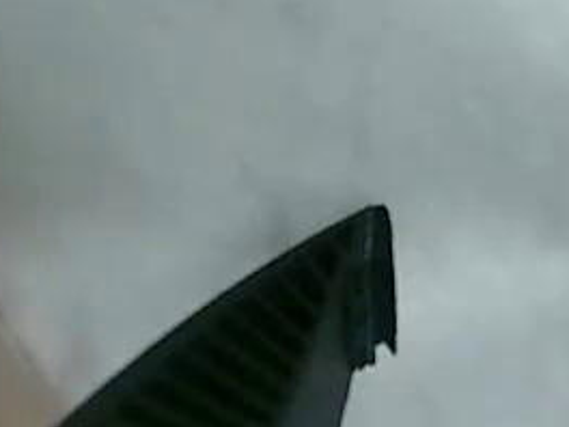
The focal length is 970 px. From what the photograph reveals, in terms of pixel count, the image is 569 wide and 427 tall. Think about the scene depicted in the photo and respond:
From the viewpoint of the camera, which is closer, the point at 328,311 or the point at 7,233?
the point at 328,311

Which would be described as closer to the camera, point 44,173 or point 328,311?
point 328,311

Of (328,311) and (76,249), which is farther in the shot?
(76,249)

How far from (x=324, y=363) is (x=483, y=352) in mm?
37

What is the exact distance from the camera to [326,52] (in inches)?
4.53

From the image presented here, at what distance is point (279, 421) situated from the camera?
92 mm

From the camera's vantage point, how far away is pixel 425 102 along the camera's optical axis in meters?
0.116

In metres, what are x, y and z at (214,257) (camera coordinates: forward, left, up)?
(0.131, 0.009, -0.006)

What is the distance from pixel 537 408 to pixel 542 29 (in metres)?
0.056

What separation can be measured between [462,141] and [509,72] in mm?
11

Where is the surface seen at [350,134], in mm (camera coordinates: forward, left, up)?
(120, -8, 10)

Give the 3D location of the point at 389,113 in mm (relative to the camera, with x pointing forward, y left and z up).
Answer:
(117, -13, 12)

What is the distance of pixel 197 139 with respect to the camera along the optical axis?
12.3cm

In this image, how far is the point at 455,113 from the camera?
4.57 inches

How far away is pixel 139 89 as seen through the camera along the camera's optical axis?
12.1 centimetres

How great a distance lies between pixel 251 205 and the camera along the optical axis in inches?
4.98

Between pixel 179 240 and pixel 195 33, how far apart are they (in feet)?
0.093

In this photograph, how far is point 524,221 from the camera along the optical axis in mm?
122

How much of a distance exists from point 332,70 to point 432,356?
44 millimetres

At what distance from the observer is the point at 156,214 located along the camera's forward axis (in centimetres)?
12.9
